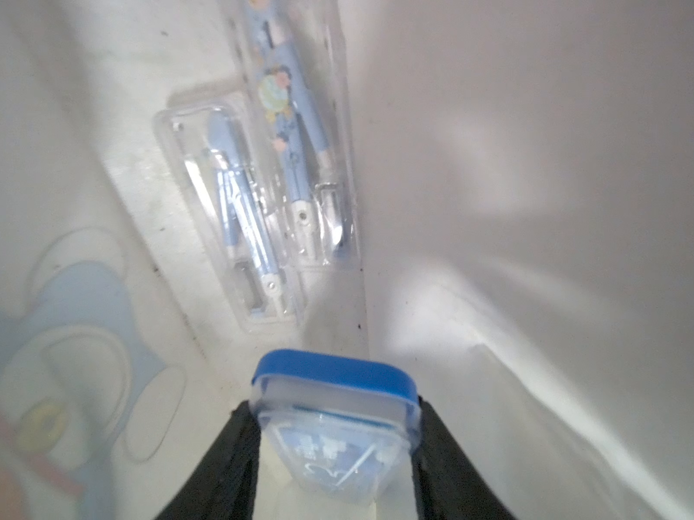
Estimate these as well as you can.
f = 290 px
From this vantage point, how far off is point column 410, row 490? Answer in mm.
148 millimeters
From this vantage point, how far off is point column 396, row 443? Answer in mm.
83 millimeters
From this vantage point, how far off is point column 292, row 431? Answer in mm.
89 millimeters
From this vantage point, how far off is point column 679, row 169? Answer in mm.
83 millimeters
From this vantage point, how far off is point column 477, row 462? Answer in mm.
187 millimeters
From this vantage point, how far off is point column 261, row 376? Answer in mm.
81 millimeters
